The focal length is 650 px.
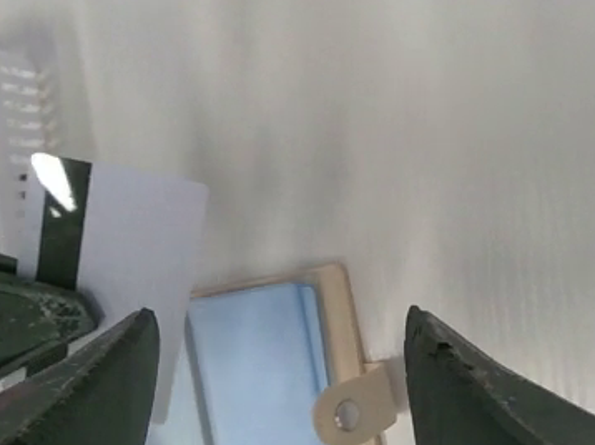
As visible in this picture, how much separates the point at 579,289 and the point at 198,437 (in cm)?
17.6

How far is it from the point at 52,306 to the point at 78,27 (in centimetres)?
19.8

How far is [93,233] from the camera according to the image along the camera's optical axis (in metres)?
0.200

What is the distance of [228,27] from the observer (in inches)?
11.39

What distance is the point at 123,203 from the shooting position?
0.198 metres

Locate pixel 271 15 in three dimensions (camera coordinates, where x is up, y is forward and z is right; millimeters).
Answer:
(87, 277, -11)

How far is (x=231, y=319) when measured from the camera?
0.285 m

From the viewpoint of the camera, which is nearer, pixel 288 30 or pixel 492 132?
pixel 492 132

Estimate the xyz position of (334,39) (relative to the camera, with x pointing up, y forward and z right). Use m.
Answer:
(0.073, 0.261, 0.015)

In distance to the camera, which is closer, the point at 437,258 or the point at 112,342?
the point at 112,342

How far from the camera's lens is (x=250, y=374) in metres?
0.279

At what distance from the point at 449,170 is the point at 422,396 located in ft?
0.399

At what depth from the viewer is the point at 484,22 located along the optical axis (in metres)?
0.228

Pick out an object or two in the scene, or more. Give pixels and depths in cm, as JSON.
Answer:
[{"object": "holder", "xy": [265, 397], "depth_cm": 27.4}]

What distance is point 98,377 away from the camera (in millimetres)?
103

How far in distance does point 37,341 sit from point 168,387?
0.044 meters

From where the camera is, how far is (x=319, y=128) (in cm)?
26.5

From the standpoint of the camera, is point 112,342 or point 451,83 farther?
point 451,83
